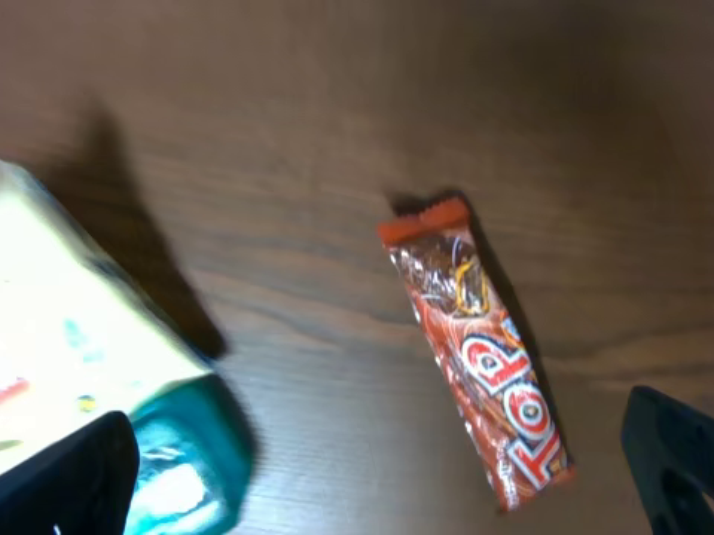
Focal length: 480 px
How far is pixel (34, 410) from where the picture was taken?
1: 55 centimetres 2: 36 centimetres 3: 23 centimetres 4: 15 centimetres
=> 3
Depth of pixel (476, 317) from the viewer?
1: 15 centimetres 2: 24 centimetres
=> 2
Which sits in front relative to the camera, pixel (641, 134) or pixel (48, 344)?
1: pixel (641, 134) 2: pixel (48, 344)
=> 2
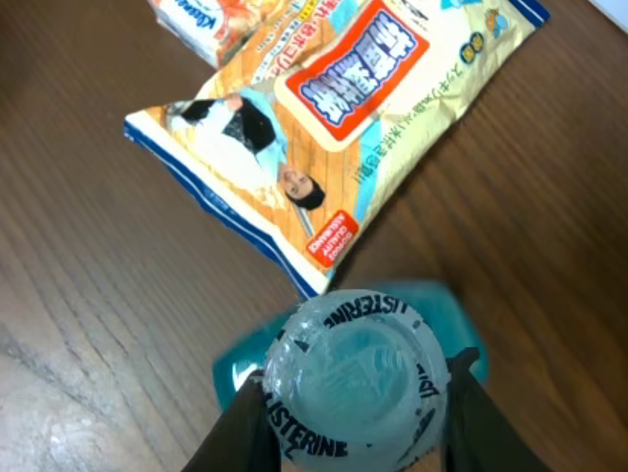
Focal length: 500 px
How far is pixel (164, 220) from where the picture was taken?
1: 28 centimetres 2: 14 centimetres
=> 1
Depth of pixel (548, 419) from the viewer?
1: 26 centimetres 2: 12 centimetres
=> 1
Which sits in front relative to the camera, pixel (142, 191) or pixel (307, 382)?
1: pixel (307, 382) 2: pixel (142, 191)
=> 1
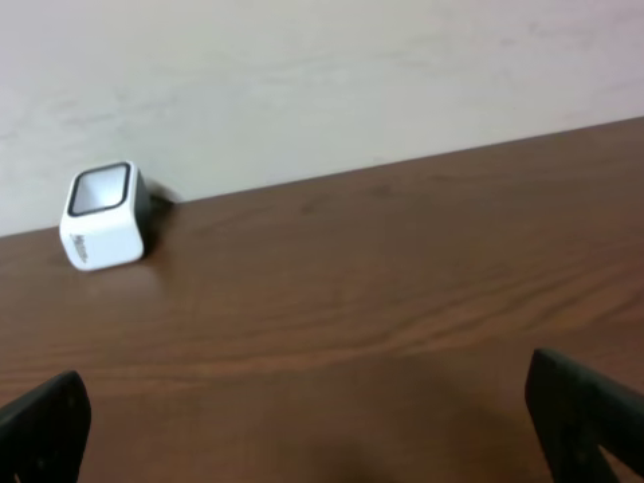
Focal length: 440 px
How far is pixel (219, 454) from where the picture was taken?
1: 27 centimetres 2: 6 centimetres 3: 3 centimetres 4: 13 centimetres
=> 1
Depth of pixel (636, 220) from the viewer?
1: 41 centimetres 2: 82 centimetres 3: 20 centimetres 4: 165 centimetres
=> 1
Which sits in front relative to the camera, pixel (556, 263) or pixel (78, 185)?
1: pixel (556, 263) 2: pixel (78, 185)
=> 1
